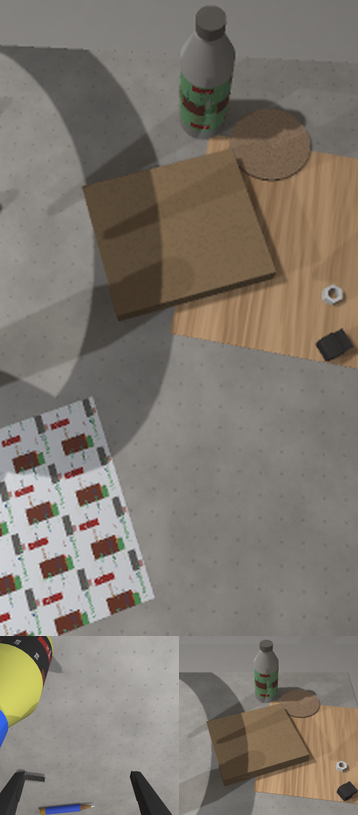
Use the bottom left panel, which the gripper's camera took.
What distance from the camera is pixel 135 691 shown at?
0.26 m

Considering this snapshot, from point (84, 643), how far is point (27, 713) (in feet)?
0.44

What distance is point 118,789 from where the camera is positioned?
0.40 metres

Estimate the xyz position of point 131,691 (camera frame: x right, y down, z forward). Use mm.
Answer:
(59, -47, 256)

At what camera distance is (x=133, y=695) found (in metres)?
0.26

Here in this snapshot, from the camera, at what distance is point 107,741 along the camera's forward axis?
0.31 m

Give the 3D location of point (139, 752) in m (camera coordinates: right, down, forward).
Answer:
(0.091, 0.048, 0.331)

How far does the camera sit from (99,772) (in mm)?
358

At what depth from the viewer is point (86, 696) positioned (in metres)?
0.25

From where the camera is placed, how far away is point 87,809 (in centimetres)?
43.9

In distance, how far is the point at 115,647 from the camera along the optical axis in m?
0.22

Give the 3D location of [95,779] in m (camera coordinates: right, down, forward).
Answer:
(0.012, 0.112, 0.371)

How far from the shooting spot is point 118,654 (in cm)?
22.3
